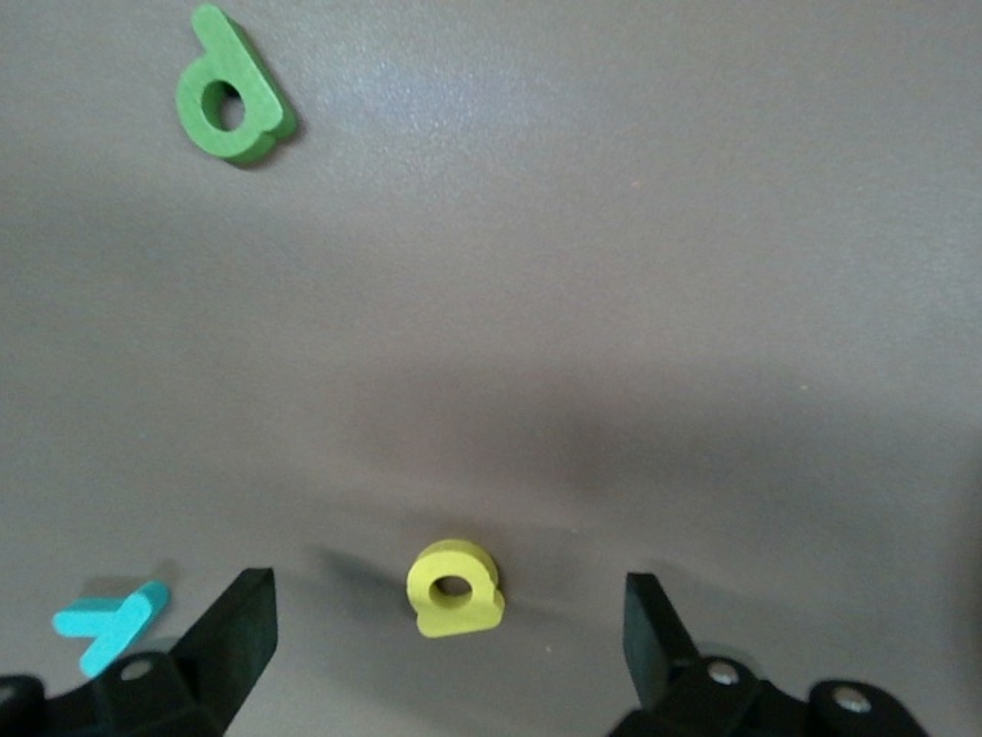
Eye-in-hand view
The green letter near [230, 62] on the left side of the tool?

Yes.

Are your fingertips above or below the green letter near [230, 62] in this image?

Below.

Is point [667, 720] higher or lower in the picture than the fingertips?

Lower.

